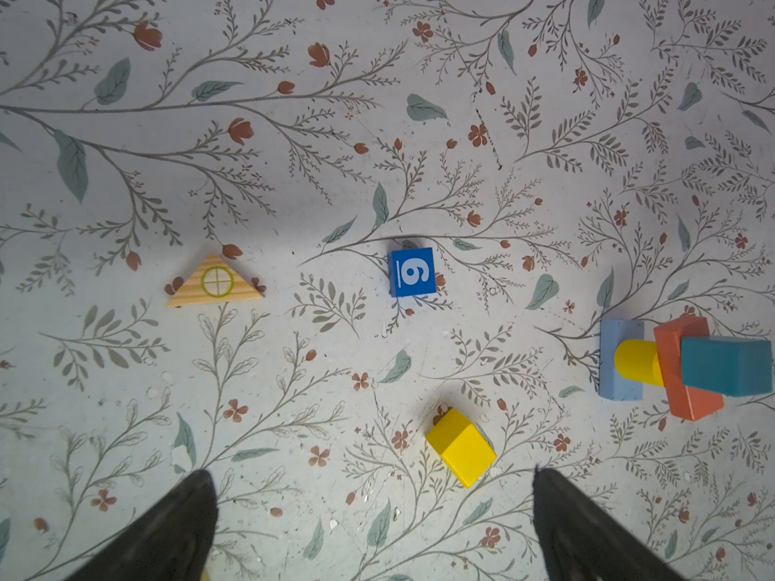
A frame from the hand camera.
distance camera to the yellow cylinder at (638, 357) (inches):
9.9
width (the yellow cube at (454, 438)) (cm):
2.9
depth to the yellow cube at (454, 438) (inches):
8.7
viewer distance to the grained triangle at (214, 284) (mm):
206
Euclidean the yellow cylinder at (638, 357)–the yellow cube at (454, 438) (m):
0.153
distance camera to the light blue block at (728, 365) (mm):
196
